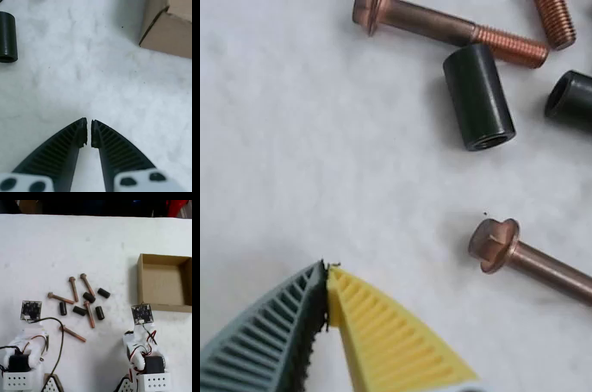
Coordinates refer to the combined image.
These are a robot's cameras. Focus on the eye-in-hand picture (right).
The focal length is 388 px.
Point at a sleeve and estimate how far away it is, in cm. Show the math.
Pixel: (478, 97)
Edges: (462, 47), (492, 146)
Apparent size = sqrt((492 - 462)^2 + (146 - 47)^2) = 103 px
Actual size: about 3.5 cm
Distance = focal length * actual size / apparent size = 388 * 3.5 / 103 = 13.2 cm
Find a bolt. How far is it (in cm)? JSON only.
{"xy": [545, 271], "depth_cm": 12.4}
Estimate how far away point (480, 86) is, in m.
0.13
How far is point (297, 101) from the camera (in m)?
0.15
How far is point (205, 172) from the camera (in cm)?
14.5
